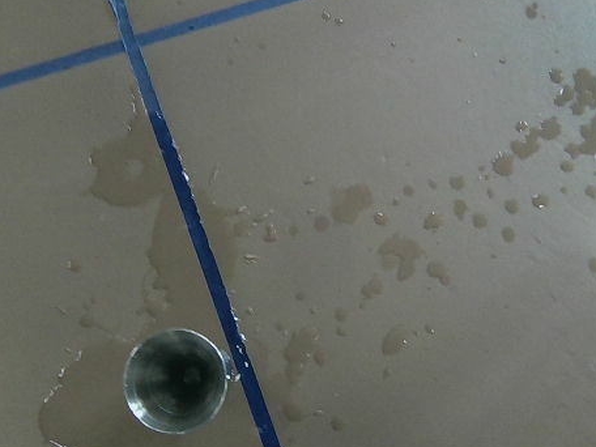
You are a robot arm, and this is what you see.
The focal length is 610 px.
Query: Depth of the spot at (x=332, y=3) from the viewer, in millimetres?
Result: 474 millimetres
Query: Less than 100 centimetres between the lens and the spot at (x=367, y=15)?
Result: yes
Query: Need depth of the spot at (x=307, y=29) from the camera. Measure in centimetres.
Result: 46.9 centimetres
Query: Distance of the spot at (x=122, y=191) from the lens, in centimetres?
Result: 43.5 centimetres
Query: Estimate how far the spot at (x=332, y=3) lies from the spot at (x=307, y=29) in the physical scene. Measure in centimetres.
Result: 2.9 centimetres
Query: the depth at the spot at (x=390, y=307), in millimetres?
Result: 419 millimetres
